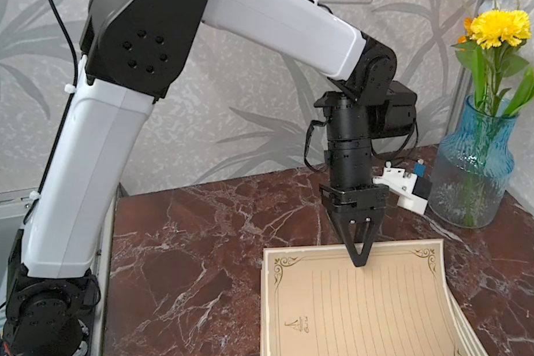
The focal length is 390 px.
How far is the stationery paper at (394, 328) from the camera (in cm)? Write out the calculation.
True span ≈ 27.5 cm
Edges: (261, 337), (467, 324)
Span in the image = √((467 − 261)² + (337 − 324)²) = 206 px
Depth = focal length × true span / span in the image = 390 × 27.5 / 206 = 52.1 cm
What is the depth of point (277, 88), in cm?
73.0
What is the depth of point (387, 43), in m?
0.756
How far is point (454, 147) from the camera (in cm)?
64.5
